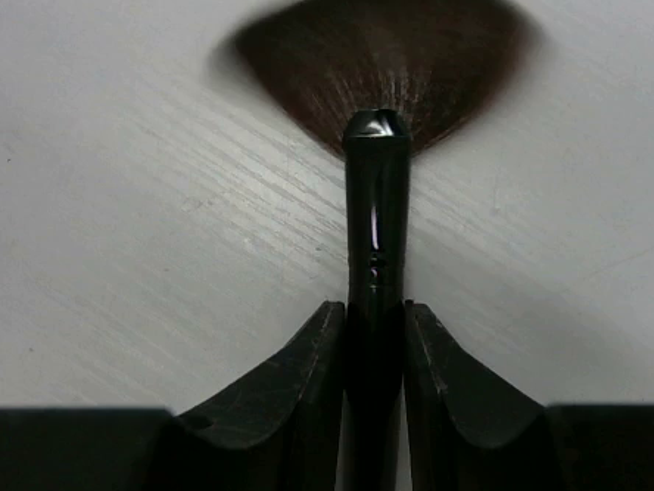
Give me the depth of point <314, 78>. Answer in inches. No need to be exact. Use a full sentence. Looking through the camera, point <314, 78> is about 6 in away.
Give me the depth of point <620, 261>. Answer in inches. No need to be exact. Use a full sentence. Looking through the camera, point <620, 261> is about 6 in away.
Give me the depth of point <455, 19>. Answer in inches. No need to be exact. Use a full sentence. Looking through the camera, point <455, 19> is about 6 in away.
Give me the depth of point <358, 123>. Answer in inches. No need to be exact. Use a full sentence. Looking through the camera, point <358, 123> is about 5 in away.
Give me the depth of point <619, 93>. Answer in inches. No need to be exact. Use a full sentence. Looking through the camera, point <619, 93> is about 6 in away.
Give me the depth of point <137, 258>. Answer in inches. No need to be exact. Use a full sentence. Looking through the camera, point <137, 258> is about 6 in away.
